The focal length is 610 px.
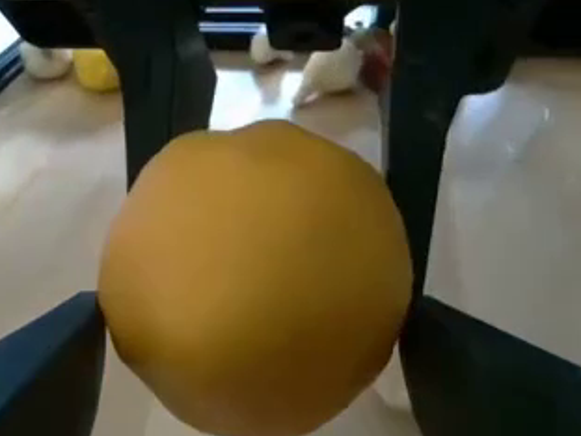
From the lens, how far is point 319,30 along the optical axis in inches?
7.17

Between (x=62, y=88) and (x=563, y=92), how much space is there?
41.9cm

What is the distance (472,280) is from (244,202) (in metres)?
0.266

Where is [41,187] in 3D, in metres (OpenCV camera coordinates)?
(-0.174, -0.021, 0.402)

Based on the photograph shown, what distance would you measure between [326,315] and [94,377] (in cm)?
3.7

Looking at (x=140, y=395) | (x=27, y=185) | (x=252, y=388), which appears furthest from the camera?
(x=27, y=185)

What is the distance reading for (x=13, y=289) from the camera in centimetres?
32.3

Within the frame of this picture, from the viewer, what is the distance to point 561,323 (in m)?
0.312

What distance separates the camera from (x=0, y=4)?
16.3 cm

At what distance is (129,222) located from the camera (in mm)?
97

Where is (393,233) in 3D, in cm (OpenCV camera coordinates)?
(1.6, 0.3, 10.1)

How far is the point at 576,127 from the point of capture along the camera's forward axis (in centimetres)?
46.0

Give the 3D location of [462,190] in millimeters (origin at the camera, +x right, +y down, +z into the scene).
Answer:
(107, -17, 400)

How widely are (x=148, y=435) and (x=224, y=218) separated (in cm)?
19.7

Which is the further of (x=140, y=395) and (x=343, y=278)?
(x=140, y=395)

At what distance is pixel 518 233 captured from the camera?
367 mm

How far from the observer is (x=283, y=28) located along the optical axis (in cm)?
18.2

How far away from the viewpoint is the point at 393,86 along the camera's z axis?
5.11 inches

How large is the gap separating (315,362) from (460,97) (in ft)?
0.221

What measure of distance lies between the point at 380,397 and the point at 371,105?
27.5cm

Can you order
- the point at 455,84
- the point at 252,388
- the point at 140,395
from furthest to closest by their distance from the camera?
the point at 140,395, the point at 455,84, the point at 252,388

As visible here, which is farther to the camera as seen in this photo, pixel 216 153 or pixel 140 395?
pixel 140 395

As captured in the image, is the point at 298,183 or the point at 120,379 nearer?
the point at 298,183
